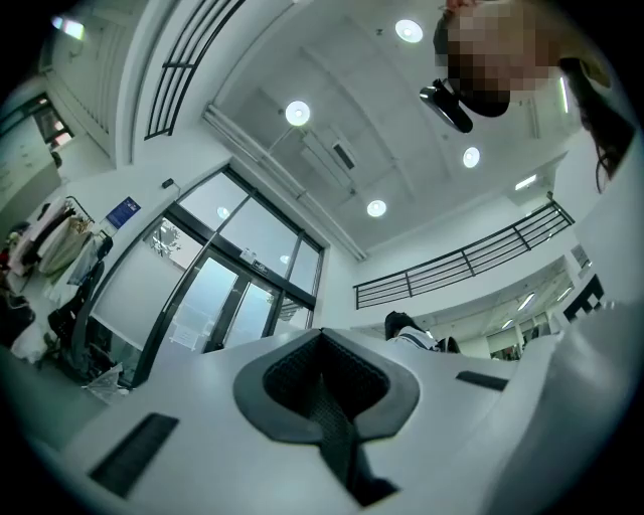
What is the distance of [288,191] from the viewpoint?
145.40 inches

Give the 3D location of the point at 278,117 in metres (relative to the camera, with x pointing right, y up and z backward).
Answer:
(-0.993, 3.282, -2.817)

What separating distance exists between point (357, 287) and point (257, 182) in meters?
4.105

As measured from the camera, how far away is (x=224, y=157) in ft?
8.490

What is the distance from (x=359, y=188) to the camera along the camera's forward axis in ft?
14.278

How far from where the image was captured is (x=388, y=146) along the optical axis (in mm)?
3369

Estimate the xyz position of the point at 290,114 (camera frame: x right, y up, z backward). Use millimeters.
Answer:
(-609, 2888, -2427)

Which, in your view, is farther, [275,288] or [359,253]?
[359,253]

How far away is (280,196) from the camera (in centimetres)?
351.7

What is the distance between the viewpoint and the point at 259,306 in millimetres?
2519

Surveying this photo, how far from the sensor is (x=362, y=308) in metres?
4.064

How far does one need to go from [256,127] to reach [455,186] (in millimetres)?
6024

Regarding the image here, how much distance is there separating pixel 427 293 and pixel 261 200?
4.563 meters

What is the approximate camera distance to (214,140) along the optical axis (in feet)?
8.110

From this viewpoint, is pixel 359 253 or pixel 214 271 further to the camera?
pixel 359 253

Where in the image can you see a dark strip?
[326, 413]

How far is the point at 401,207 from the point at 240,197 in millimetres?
4730
